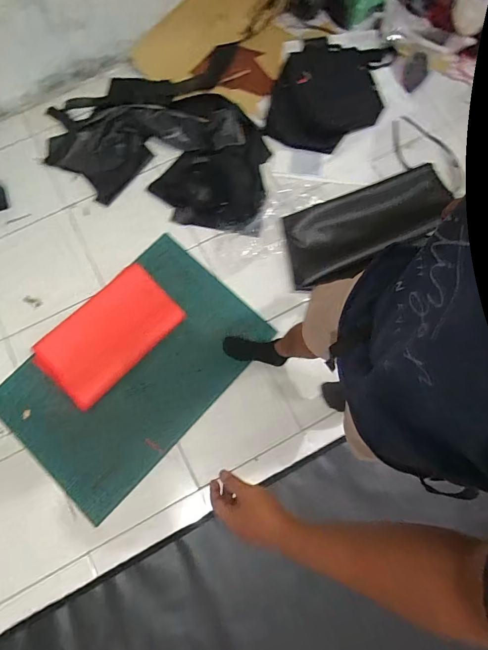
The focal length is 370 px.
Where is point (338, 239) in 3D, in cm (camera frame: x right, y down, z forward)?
(36.4, -32.8, 143.8)

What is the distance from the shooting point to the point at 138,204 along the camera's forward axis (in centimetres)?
147.6

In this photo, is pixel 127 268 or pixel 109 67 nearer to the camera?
pixel 127 268

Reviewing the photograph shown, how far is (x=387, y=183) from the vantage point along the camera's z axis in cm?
150.3

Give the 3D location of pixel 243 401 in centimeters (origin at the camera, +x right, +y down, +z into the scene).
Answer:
(-0.3, 27.3, 132.6)

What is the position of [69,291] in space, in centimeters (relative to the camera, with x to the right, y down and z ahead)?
(-66.0, -12.6, 141.0)

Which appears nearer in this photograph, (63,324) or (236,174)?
(63,324)

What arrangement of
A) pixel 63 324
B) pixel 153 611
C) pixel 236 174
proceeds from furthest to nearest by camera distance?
pixel 236 174
pixel 63 324
pixel 153 611

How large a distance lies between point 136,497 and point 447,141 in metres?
1.819

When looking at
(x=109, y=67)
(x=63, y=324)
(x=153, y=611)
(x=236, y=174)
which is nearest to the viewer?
(x=153, y=611)

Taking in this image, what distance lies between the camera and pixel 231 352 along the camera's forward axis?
1.329 m

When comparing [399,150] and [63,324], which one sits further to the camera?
[399,150]

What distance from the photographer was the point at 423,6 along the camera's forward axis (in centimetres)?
174.3

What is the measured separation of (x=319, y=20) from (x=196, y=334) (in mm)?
1546

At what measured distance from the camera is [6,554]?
119.1cm

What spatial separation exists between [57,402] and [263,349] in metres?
0.738

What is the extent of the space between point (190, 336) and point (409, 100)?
1.384m

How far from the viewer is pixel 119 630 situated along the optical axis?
44.38 inches

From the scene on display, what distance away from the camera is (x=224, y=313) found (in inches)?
54.77

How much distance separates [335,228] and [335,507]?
0.984 m

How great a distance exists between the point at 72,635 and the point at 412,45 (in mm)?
2606

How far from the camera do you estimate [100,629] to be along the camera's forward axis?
1122mm

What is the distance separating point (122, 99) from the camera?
1.625m
